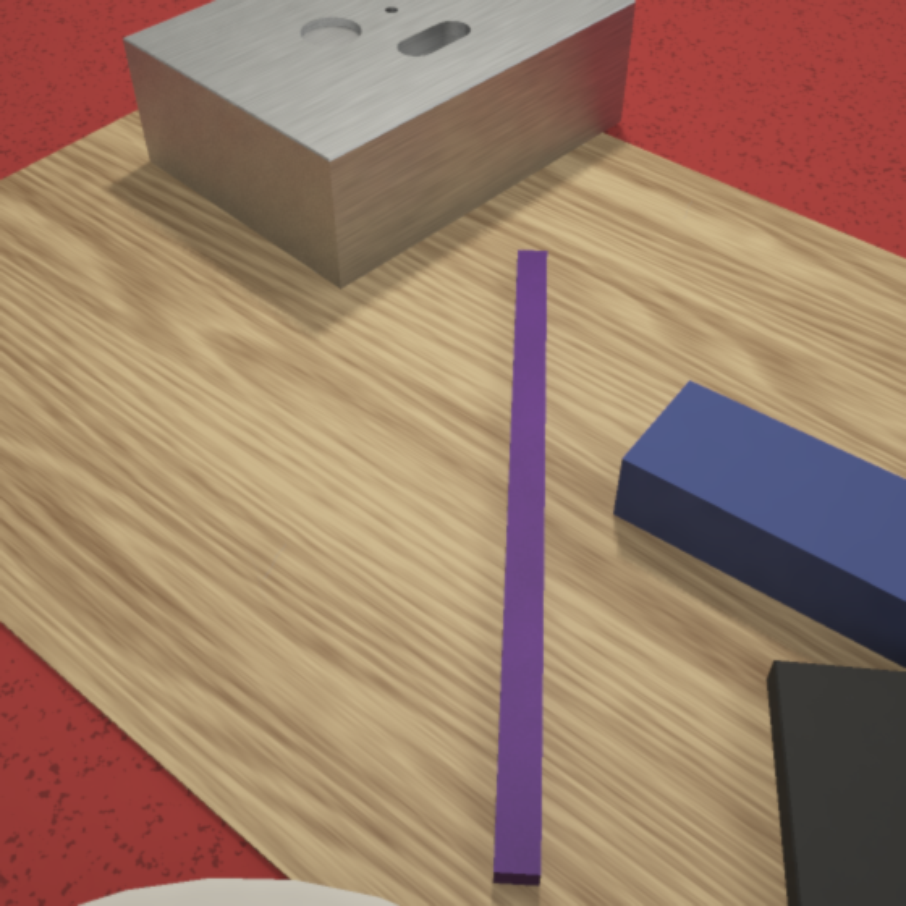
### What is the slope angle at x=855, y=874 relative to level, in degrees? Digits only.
0

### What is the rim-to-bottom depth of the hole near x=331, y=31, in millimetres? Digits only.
3

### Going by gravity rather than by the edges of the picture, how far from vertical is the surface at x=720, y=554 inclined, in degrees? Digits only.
0

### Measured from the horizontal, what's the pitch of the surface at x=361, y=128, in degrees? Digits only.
0

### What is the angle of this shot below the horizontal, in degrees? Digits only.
47

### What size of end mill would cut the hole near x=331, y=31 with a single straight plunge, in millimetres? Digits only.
21

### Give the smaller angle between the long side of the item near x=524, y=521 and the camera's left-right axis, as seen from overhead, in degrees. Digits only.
86

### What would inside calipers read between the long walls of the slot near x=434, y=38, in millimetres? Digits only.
13

